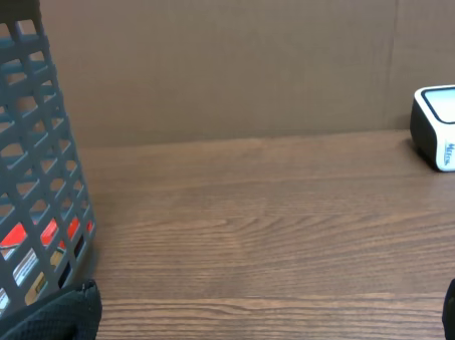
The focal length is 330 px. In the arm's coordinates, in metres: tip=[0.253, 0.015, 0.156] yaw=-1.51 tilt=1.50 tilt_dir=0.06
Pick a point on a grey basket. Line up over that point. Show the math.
Grey basket: at (18, 210)
Spot straight below the gripper: below the picture
Gap right in the picture: about -0.163 m
Gap up in the picture: about 0.106 m
Picture right, in the arm's axes = (cos(yaw), sin(yaw)) = (cos(-1.51), sin(-1.51)) = (0.061, -0.998)
Picture up, in the arm's axes = (-sin(yaw), cos(yaw)) = (0.998, 0.061)
Move = gap right * picture right + gap up * picture up = -0.163 * (0.061, -0.998) + 0.106 * (0.998, 0.061) = (0.096, 0.169) m
Goal = tip + move = (0.253, 0.015) + (0.096, 0.169) = (0.349, 0.184) m
Distance to move = sqrt(0.096^2 + 0.169^2) = 0.194 m
Lined up already (within 0.02 m)? 0.194 >= 0.02, so no
